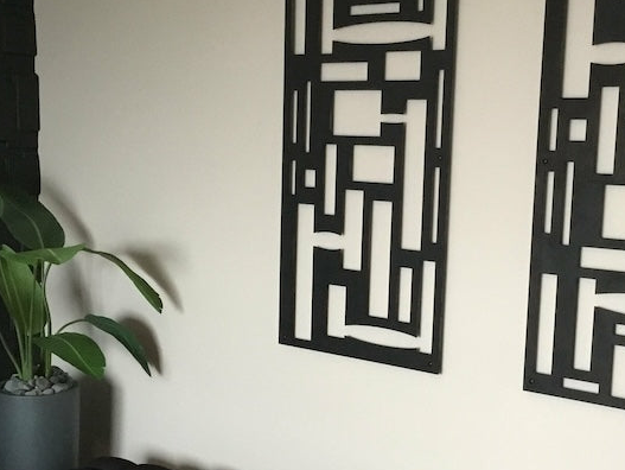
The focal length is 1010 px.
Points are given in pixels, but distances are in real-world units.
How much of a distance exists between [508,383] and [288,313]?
671 mm

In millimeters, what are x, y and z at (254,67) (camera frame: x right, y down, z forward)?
(-160, -462, 2825)

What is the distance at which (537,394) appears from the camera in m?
2.36

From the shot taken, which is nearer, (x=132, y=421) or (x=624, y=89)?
(x=624, y=89)

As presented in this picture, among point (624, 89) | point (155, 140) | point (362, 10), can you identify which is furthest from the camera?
point (155, 140)

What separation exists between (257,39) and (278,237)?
1.79 feet

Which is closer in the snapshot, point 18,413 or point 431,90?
point 431,90

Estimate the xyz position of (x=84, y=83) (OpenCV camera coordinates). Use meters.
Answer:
(-0.72, -0.48, 3.25)

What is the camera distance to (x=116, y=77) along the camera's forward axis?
3169 mm

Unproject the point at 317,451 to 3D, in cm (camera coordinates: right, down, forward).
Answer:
(1, 60, 277)

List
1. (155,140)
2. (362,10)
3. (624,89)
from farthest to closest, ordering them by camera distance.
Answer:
(155,140), (362,10), (624,89)

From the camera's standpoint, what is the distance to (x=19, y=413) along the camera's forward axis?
2.96 metres

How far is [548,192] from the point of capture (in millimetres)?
2295

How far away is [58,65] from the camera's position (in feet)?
10.9

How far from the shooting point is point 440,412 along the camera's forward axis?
2526 mm

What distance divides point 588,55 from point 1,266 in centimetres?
172

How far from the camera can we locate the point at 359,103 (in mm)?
2598

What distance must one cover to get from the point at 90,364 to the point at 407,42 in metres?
1.26

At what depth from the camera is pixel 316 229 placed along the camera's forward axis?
271 cm

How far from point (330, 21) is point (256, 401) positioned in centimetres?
108

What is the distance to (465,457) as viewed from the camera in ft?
8.17

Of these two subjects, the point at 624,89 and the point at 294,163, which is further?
the point at 294,163

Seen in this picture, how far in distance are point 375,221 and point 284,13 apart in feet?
2.04
